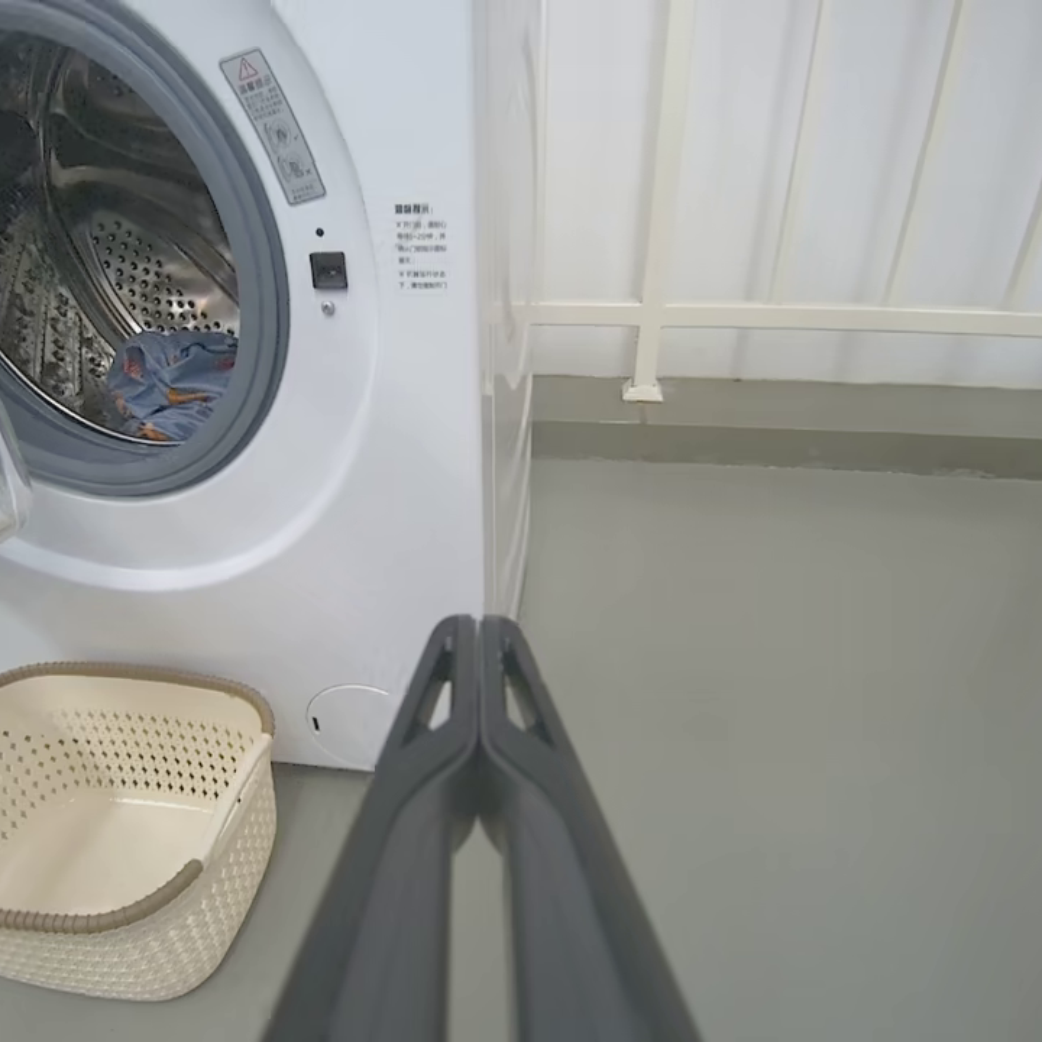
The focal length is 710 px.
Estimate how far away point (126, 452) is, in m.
0.56
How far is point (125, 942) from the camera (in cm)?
39.9
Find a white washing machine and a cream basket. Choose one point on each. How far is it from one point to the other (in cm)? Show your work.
White washing machine: pixel (382, 478), depth ≈ 46.3 cm
Cream basket: pixel (80, 853), depth ≈ 58.9 cm
Difference across the image ≈ 40.7 cm
Depth difference = 58.9 − 46.3 = 12.6 cm
Distance = √(difference across the image² + depth difference²) = √(40.7² + 12.6²) = 42.6 cm
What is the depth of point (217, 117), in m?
0.39
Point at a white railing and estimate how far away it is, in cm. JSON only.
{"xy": [903, 317], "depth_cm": 101.1}
